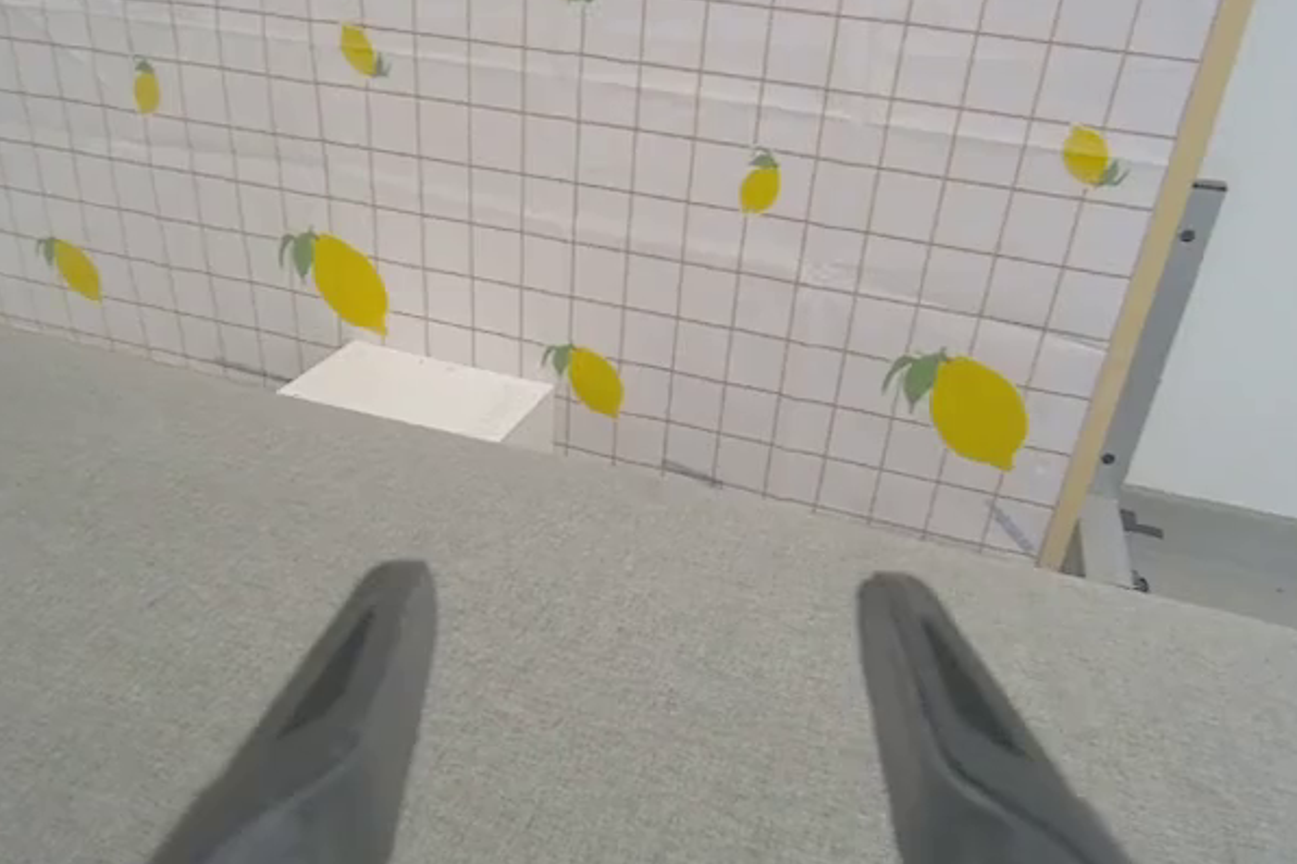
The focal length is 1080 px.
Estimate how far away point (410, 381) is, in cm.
100.3
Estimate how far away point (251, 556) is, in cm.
36.9
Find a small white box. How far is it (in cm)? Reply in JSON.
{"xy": [425, 386], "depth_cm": 100.6}
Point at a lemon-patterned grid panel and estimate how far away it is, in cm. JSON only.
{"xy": [564, 46], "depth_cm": 85.5}
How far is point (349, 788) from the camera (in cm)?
8.4
